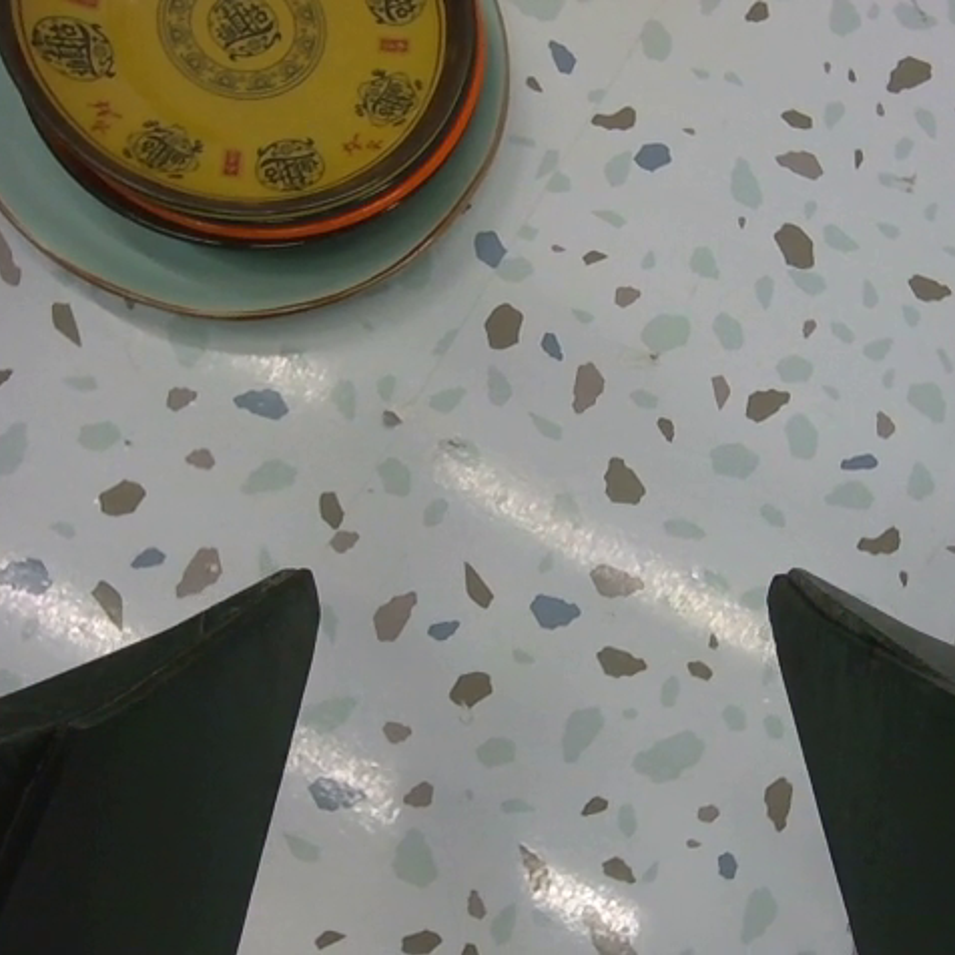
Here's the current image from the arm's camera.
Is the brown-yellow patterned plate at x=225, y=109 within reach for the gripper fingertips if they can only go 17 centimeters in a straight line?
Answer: no
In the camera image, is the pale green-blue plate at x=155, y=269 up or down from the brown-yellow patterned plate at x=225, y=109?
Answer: down
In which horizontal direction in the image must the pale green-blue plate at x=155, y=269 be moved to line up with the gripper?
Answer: right
